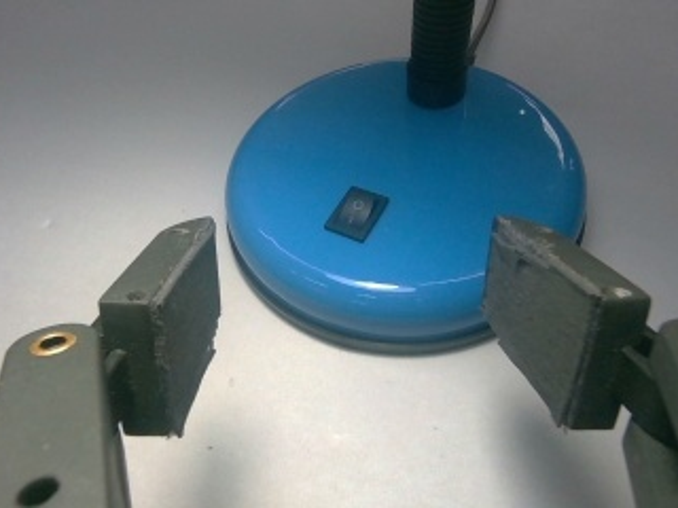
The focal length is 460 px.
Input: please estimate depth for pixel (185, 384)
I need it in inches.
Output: 3.1 in
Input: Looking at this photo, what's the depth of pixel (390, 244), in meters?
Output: 0.156 m
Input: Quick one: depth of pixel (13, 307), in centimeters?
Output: 18.4 cm
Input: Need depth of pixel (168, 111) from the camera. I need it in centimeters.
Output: 25.1 cm
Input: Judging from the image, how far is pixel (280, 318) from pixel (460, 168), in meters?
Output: 0.087 m
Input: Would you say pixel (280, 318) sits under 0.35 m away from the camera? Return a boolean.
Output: True
